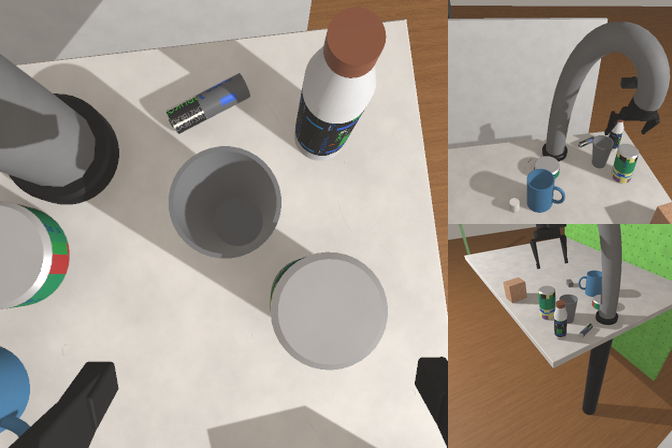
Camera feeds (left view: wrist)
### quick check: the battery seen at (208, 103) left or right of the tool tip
left

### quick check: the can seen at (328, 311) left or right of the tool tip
right

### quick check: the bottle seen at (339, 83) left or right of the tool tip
right

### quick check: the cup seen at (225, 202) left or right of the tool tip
left

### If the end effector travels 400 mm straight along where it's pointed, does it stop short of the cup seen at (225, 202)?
no

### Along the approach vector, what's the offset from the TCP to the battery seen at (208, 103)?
234 mm

